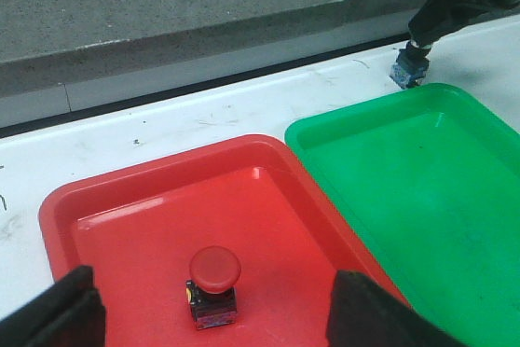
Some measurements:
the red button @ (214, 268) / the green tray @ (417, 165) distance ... 313 millimeters
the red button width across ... 36 millimeters
